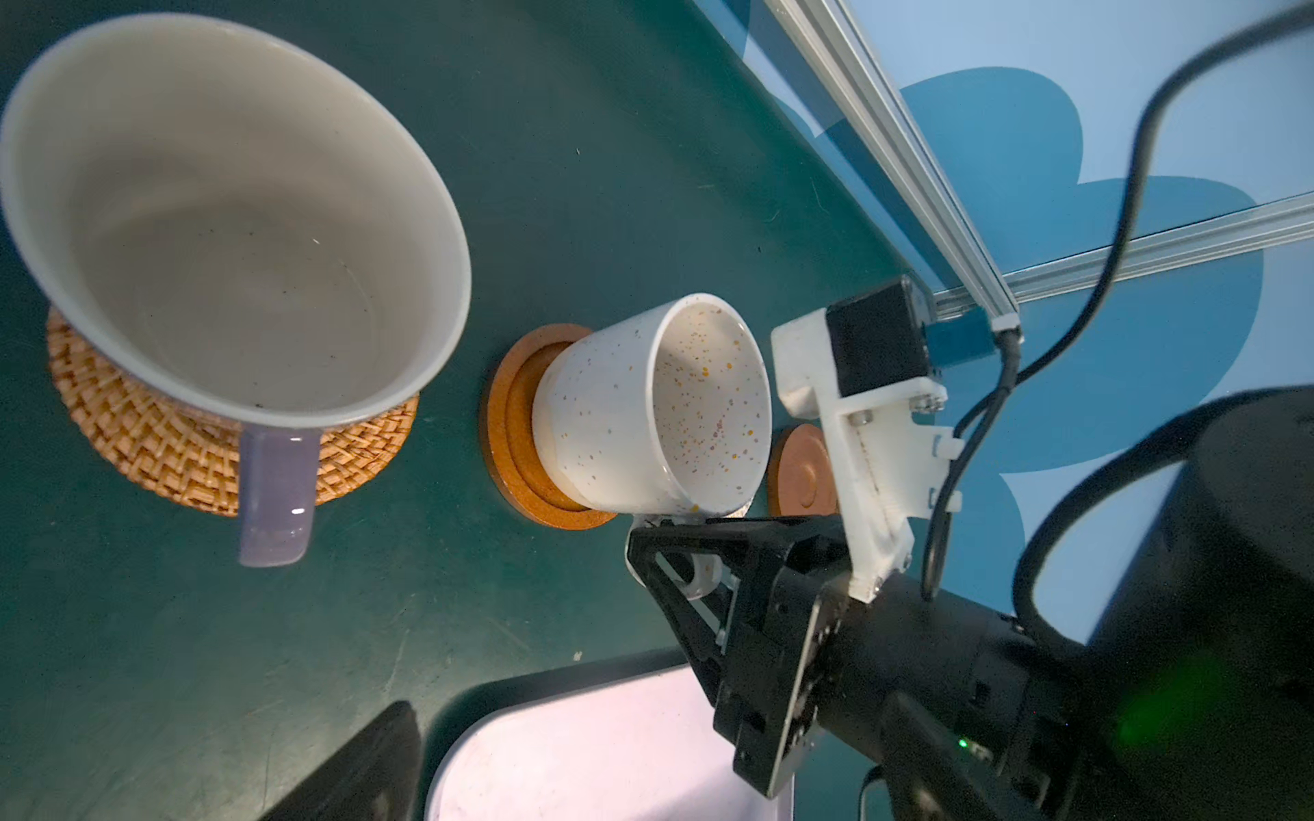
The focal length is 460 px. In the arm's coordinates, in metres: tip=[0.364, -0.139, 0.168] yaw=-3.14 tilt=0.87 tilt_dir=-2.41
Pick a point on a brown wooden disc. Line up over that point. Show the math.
Brown wooden disc: pixel (536, 497)
Going straight down, the gripper lands at: (416, 594)
Error right in the picture ≈ 0.053 m
Error up in the picture ≈ 0.040 m
Picture right, in the arm's axes = (cos(yaw), sin(yaw)) = (cos(-3.14), sin(-3.14)) = (-1.000, -0.002)
Picture up, in the arm's axes = (-sin(yaw), cos(yaw)) = (0.002, -1.000)
Move = error right · picture right + error up · picture up = 0.053 · (-1.000, -0.002) + 0.040 · (0.002, -1.000) = (-0.053, -0.040) m
Target = tip + move = (0.364, -0.139) + (-0.053, -0.040) = (0.311, -0.179) m
Length of the move = √((-0.053)² + (-0.040)²) = 0.066 m
Lined up before moving (within 0.02 m)? 0.066 ≥ 0.02, so no
